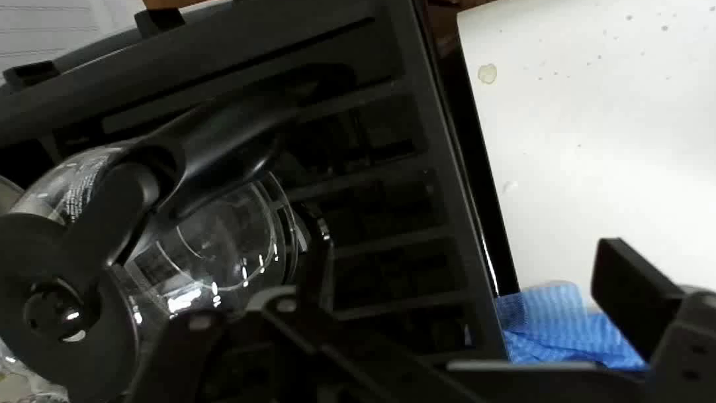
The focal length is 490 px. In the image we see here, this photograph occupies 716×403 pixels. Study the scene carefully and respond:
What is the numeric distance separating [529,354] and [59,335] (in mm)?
294

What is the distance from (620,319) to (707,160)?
223 mm

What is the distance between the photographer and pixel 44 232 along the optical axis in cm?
20.6

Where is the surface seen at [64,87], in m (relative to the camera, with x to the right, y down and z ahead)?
(-0.184, -0.072, 0.312)

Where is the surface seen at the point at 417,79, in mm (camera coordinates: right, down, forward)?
(35, -71, 281)

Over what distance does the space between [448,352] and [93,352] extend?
23.0 cm

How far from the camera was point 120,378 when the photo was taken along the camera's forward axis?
0.703 feet

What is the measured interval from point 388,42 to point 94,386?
8.92 inches

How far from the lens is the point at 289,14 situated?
27.2cm

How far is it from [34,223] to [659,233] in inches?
14.07

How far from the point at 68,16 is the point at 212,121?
3.111 ft

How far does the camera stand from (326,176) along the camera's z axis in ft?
1.099

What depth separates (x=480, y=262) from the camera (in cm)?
31.6

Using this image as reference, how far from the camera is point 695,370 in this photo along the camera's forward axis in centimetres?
8.4

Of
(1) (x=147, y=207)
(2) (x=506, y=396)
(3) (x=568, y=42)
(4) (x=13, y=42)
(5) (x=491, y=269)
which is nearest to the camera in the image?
(2) (x=506, y=396)

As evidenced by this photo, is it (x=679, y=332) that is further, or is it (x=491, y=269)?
(x=491, y=269)

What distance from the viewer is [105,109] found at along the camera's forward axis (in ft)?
1.039

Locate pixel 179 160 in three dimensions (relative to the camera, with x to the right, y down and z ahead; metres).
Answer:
(-0.069, -0.016, 0.191)

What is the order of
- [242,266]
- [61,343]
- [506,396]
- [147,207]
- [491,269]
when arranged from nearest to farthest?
[506,396] → [147,207] → [61,343] → [242,266] → [491,269]

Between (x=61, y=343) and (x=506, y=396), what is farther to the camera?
(x=61, y=343)

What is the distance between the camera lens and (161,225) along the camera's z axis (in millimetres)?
207

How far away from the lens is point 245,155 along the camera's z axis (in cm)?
24.7

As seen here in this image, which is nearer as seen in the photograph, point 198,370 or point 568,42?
point 198,370
